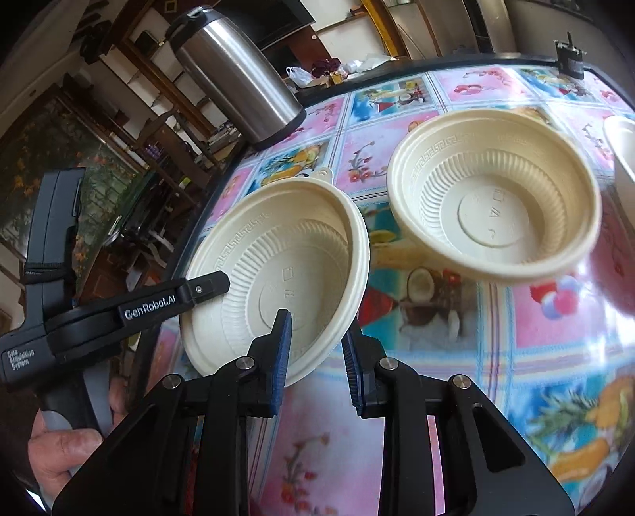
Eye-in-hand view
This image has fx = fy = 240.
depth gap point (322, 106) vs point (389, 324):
24.1 centimeters
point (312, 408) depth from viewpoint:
14.2 centimeters
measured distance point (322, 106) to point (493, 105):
30.0 centimeters
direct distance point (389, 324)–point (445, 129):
14.8 centimeters
